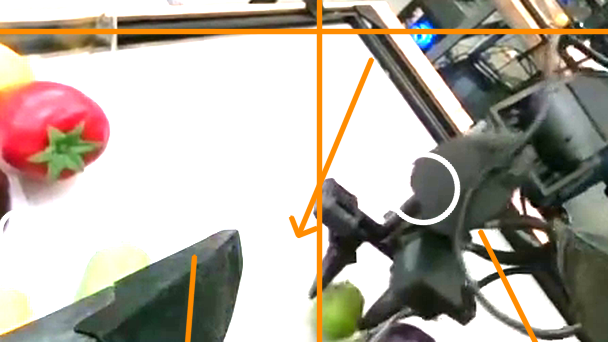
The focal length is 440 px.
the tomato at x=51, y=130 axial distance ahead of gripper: 0.175 m
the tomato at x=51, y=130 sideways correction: 0.209 m left
